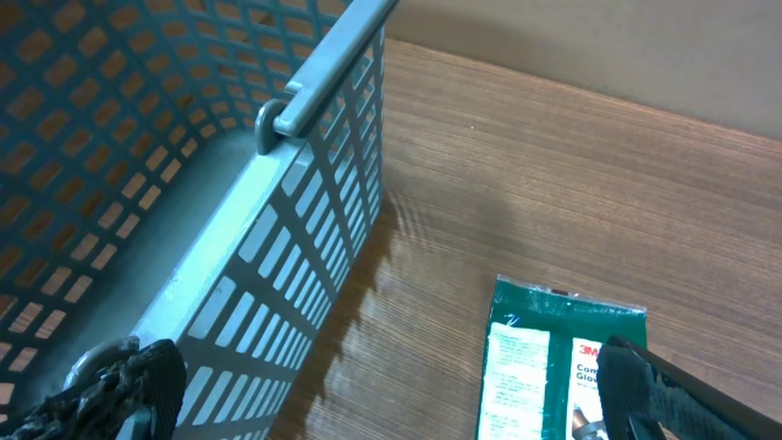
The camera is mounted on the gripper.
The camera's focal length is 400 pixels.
**If the dark green packet seen at (x=550, y=328) switched sides relative to the gripper, would it end up on the camera's right?**
no

**To open up the sideways distance to the dark green packet seen at (x=550, y=328), should the arm shift right or left as seen by the wrist camera?**
left

**If the camera pans left, does the basket seen at (x=191, y=202) leave the frame earlier or later than whatever is at the centre right now?**
later

